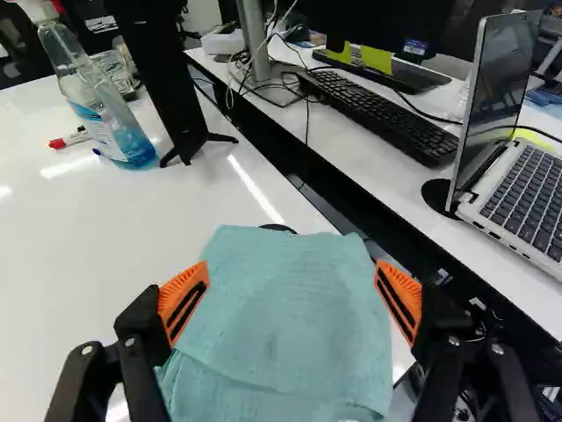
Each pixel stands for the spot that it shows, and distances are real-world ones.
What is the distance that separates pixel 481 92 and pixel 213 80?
0.708 m

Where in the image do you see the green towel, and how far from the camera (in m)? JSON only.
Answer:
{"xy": [290, 307], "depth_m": 0.208}

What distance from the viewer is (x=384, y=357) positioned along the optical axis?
0.190 meters

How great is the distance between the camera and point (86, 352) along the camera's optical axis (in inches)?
3.88

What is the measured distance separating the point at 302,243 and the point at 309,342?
10.4 cm

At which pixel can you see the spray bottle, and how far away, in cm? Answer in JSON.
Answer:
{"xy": [111, 133], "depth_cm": 32.7}

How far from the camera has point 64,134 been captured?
45.7cm

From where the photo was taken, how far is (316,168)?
1.376 feet

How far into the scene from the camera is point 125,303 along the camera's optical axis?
0.239 m

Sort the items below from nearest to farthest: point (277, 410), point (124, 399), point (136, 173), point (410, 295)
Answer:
point (410, 295) → point (277, 410) → point (124, 399) → point (136, 173)

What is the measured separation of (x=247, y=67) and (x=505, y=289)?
2.487 ft

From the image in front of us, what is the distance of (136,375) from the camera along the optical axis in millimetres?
89

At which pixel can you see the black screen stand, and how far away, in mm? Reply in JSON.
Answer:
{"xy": [179, 133], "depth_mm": 300}

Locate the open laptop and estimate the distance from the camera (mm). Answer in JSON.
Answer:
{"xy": [527, 193], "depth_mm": 318}

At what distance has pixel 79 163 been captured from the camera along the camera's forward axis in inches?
15.70

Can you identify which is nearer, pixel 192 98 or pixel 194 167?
pixel 192 98

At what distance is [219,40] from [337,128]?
2.037 ft

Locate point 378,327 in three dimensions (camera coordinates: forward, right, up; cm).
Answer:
(20.1, 8.7, -10.4)

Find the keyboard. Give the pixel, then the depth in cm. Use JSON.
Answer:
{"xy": [378, 115], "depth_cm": 43.6}

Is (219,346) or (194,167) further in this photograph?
(194,167)

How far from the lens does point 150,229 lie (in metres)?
0.304

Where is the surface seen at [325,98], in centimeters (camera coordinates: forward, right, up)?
(51.4, 9.0, 29.7)
